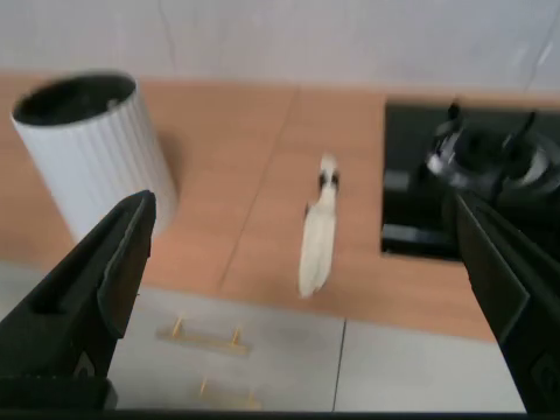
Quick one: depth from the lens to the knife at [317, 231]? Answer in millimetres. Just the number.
526

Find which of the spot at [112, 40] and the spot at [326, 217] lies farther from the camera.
spot at [112, 40]

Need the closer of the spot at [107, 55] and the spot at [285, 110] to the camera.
spot at [285, 110]

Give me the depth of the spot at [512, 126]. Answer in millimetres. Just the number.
682

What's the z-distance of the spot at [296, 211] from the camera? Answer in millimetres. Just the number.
573

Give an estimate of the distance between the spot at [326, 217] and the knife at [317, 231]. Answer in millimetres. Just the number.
29

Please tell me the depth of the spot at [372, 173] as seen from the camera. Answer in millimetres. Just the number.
629

